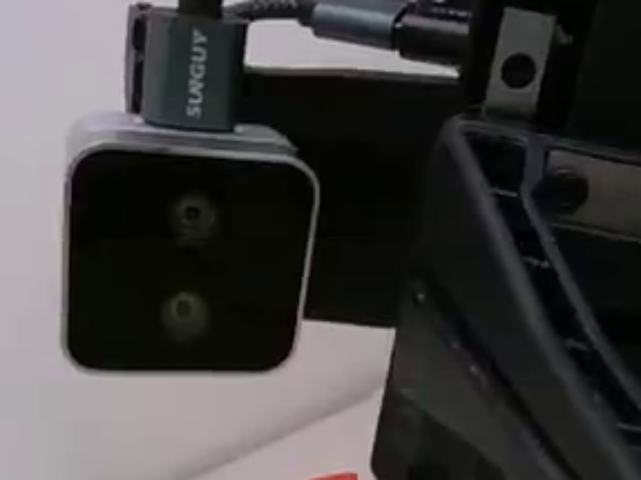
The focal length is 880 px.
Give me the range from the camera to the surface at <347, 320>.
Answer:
170 mm
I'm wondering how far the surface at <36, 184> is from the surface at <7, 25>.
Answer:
141 mm
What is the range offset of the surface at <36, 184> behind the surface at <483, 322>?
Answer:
723 mm
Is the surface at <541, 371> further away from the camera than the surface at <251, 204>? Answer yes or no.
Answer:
no
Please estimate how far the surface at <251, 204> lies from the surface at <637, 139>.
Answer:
65 mm
